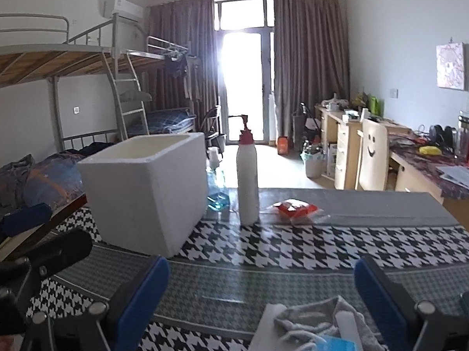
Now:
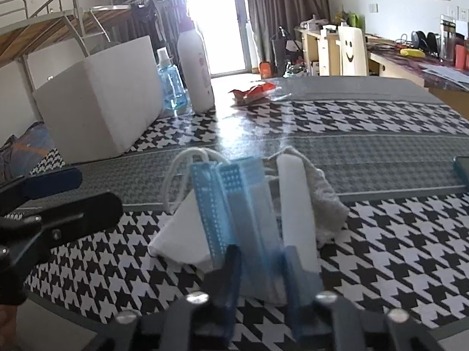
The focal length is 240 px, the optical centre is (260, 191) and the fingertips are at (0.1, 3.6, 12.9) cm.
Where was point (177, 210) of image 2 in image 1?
[252, 344]
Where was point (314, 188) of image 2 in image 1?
[361, 335]
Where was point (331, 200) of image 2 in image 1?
[373, 343]
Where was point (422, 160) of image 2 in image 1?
[435, 297]
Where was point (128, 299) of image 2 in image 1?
out of view
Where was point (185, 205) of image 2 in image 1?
[263, 344]
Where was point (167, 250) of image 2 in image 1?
out of view
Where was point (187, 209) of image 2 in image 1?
[265, 349]
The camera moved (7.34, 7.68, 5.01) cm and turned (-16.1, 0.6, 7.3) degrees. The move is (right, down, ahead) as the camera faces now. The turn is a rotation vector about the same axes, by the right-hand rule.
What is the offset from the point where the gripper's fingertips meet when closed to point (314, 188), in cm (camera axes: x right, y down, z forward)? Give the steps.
Same point in image 1: (361, 335)
Lens distortion: too large to triangulate
Depth by eye ~ 18.0 cm
Right of the camera = (x - centre x) * depth / focal length = (314 - 260) * 18.0 / 240 = 4.0 cm
Down from the camera = (y - centre y) * depth / focal length = (188 - 191) * 18.0 / 240 = -0.2 cm
From the fingertips = (right, down, depth) - fingertips = (4.0, -0.2, 18.0) - (0.1, 3.6, 12.9) = (3.9, -3.8, 5.1) cm
Would closing now pinch that exact spot? no
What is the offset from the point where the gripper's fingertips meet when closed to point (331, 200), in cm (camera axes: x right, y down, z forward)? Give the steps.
Same point in image 1: (373, 343)
Lens distortion: too large to triangulate
Depth by eye ~ 17.2 cm
Right of the camera = (x - centre x) * depth / focal length = (331 - 260) * 17.2 / 240 = 5.1 cm
Down from the camera = (y - centre y) * depth / focal length = (200 - 191) * 17.2 / 240 = 0.6 cm
From the fingertips = (right, down, depth) - fingertips = (5.1, 0.6, 17.2) - (0.1, 3.6, 12.9) = (5.0, -3.0, 4.3) cm
Would closing now pinch that exact spot? no
